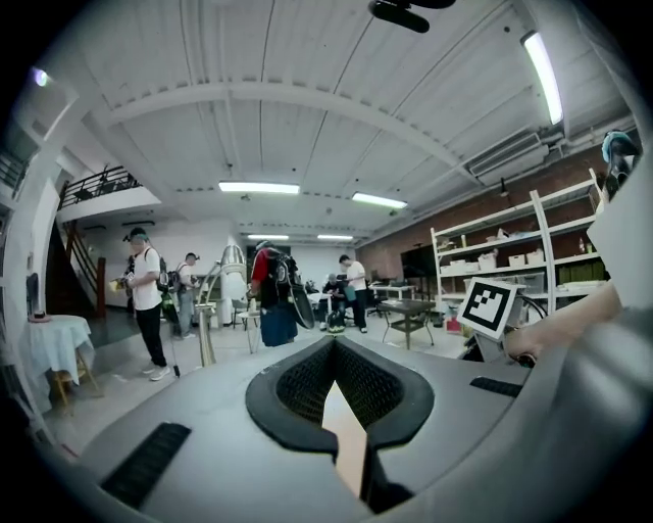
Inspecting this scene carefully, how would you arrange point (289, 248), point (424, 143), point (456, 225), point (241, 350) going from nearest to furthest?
point (424, 143)
point (241, 350)
point (456, 225)
point (289, 248)

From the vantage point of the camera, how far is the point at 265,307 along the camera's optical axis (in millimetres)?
1441

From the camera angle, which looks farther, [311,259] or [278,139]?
[311,259]

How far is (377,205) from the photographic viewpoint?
364.4 centimetres

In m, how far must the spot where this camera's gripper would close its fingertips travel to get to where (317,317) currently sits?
3.74

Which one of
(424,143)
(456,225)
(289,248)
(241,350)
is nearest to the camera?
(424,143)

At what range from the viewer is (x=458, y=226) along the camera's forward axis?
2.33m

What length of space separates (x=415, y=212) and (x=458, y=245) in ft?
5.11

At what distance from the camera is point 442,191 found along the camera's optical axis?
282.2 cm

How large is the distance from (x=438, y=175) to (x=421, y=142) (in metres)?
1.21

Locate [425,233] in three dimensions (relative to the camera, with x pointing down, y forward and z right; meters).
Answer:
(-0.710, 3.632, 2.493)

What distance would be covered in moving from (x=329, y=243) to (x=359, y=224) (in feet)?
4.34

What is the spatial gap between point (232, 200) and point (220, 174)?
90.0 centimetres

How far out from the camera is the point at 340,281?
355.3 cm

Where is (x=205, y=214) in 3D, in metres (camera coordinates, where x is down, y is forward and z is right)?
(-1.188, 3.217, -3.185)

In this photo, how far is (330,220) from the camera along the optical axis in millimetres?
4459

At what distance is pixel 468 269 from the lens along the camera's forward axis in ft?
7.00

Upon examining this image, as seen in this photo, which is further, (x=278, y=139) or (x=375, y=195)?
(x=375, y=195)

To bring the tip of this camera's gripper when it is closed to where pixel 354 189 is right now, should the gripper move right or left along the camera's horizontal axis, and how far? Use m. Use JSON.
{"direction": "right", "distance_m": 0.477}

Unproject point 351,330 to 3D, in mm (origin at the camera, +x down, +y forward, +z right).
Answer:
(1452, 3021, 434)

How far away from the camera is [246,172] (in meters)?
2.15

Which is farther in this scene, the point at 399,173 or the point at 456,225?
the point at 456,225

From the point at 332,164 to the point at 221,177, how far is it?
6.224 ft

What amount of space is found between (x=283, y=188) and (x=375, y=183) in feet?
5.73

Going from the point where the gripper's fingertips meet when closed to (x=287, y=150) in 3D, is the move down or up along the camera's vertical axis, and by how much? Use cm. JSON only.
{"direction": "up", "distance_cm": 160.3}

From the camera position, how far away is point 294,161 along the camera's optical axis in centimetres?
210.0

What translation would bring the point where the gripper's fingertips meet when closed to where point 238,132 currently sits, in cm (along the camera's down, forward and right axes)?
(-164.2, 129.8, -114.9)
